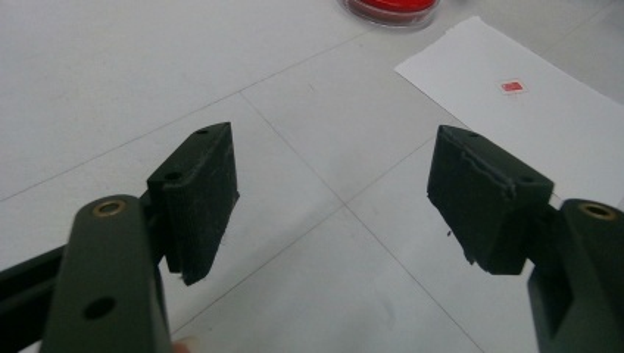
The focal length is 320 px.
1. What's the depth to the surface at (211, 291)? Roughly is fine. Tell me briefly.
Depth: 13 cm.
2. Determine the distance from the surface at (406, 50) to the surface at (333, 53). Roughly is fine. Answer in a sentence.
I get 5 cm.
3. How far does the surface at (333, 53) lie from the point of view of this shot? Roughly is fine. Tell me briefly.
21 cm, roughly.
